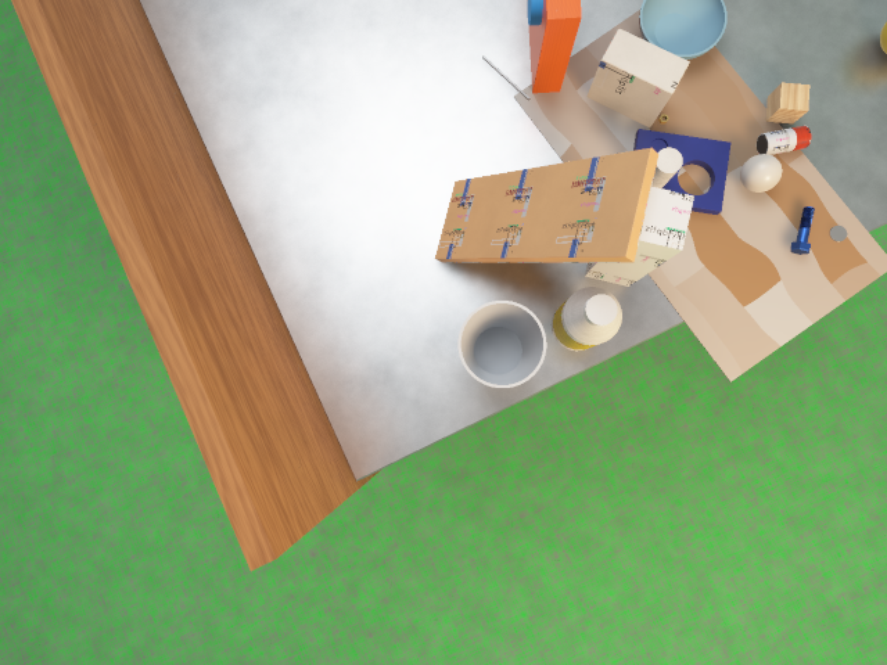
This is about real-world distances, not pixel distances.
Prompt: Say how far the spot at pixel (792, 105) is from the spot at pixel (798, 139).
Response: roughly 1.5 inches

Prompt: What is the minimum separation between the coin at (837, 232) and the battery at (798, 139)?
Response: roughly 3.9 inches

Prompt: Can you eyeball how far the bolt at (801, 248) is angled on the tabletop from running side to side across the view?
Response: roughly 75 degrees

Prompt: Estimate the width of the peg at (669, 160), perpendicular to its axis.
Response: roughly 1.1 inches

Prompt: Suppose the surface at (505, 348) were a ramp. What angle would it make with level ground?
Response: roughly 0 degrees

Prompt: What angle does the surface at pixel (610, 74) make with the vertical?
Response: roughly 0 degrees

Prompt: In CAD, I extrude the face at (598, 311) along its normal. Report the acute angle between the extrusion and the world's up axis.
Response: roughly 0 degrees

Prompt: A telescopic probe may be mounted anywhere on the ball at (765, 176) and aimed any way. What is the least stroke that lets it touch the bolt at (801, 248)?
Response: roughly 1.8 inches

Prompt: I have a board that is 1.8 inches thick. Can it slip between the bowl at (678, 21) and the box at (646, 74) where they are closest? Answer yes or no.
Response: no

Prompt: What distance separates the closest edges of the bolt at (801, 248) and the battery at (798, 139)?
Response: roughly 2.7 inches

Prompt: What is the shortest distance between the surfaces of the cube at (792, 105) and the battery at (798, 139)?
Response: roughly 0.4 inches

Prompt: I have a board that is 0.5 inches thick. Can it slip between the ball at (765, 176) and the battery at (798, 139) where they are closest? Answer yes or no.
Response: no

